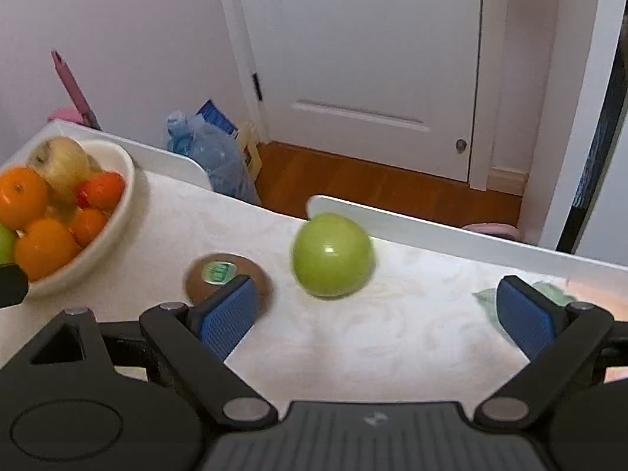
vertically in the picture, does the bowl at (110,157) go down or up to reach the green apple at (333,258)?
down
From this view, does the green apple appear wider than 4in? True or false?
false
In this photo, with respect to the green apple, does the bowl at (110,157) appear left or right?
left
